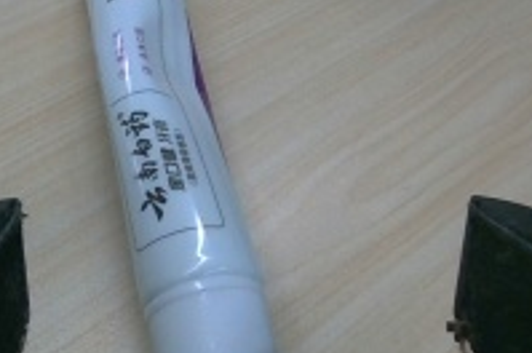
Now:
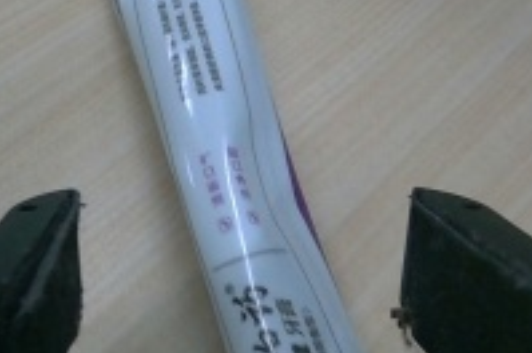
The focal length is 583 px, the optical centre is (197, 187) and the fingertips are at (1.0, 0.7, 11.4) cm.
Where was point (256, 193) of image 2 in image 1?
[155, 61]
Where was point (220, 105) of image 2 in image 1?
[136, 3]
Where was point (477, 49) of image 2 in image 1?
[380, 13]
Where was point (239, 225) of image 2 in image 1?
[133, 74]
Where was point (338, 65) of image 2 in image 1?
[258, 16]
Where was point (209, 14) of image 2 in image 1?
out of view
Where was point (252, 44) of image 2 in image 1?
out of view
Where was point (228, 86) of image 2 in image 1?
out of view
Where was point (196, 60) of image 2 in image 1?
out of view
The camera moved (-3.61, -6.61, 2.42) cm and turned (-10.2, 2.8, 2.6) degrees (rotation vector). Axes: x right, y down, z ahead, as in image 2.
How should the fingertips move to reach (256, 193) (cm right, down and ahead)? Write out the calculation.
In image 1: (155, 61)
Lens distortion: small
Corrected for the turn = (155, 61) rotated by (10.2, -2.8, -2.6) degrees = (114, -51)
Shift in y = -51 - 193 = -244 px
Pixels from centre = -51 - 187 = -238 px
Depth = (focal length * move down - pixels from centre * move ahead) / shift = (583 * (-6.61) - (-238) * 2.42) / (-244) = (-3853.63 - (-575.96)) / (-244) = -3277.67 / (-244) = 13.4 cm
Right of the camera = (x - centre x) * depth / focal length = (256 - 197) * 13.4 / 583 = 1.4 cm
Down from the camera = (y - centre y) * depth / focal length = (193 - 187) * 13.4 / 583 = 0.1 cm
From the fingertips = (right, down, depth) - fingertips = (1.4, 0.1, 13.4) - (1.0, 0.7, 11.4) = (0.4, -0.6, 2.0) cm
Between the fingers? no
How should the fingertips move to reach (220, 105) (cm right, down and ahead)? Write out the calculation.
In image 1: (136, 3)
Lens distortion: small
Corrected for the turn = (136, 3) rotated by (10.2, -2.8, -2.6) degrees = (90, -117)
Shift in y = -117 - 105 = -222 px
Pixels from centre = -117 - 187 = -304 px
Depth = (focal length * move down - pixels from centre * move ahead) / shift = (583 * (-6.61) - (-304) * 2.42) / (-222) = (-3853.63 - (-735.68)) / (-222) = -3117.95 / (-222) = 14.0 cm
Right of the camera = (x - centre x) * depth / focal length = (220 - 197) * 14.0 / 583 = 0.6 cm
Down from the camera = (y - centre y) * depth / focal length = (105 - 187) * 14.0 / 583 = -2.0 cm
From the fingertips = (right, down, depth) - fingertips = (0.6, -2.0, 14.0) - (1.0, 0.7, 11.4) = (-0.4, -2.7, 2.6) cm
Between the fingers? no
